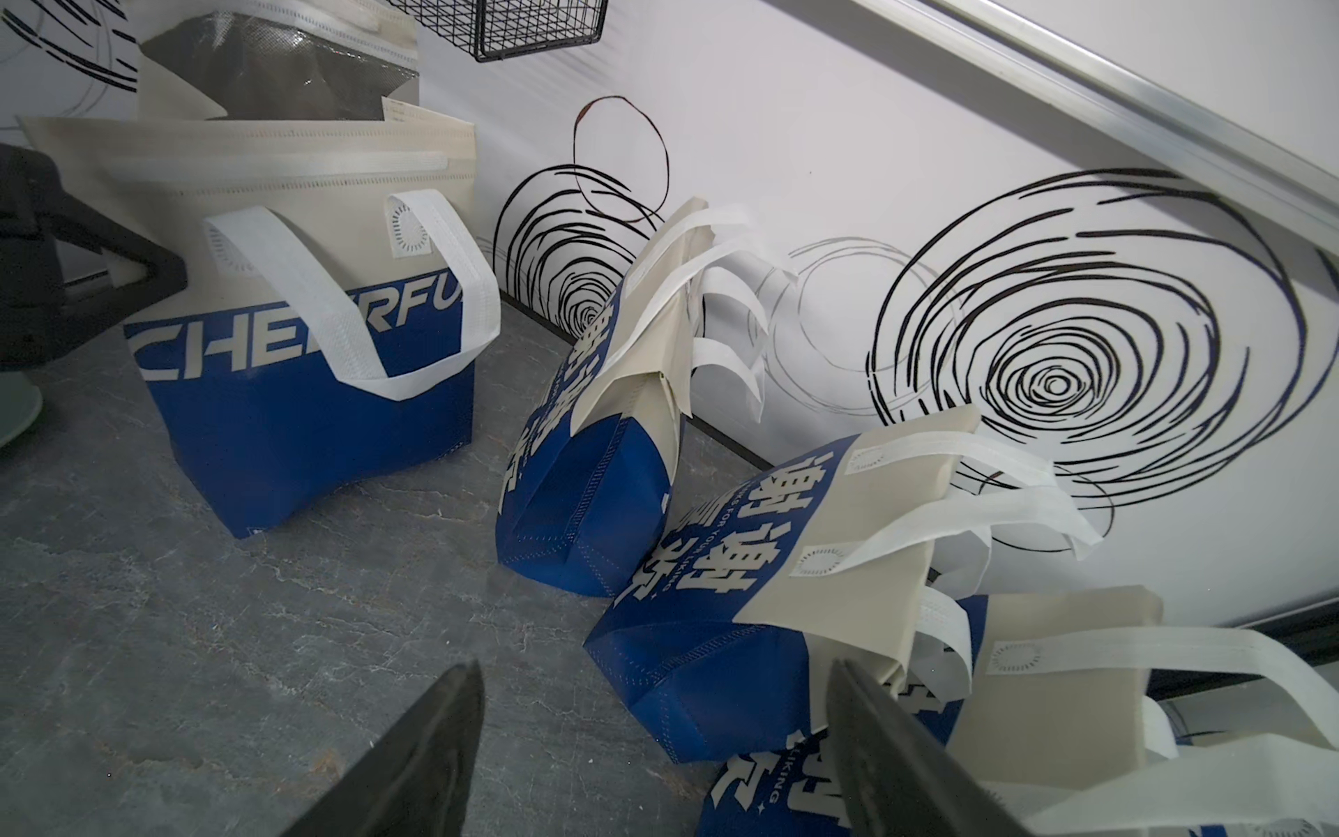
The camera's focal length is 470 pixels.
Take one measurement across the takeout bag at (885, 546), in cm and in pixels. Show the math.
Actual size ~ 30.9 cm
Opposite edges: (619, 696), (1040, 459)
Size in pixels = sqrt((1040 - 619)**2 + (696 - 459)**2) = 483 px
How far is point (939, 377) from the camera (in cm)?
48.2
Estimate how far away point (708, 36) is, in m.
0.408
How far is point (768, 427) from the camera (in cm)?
60.5
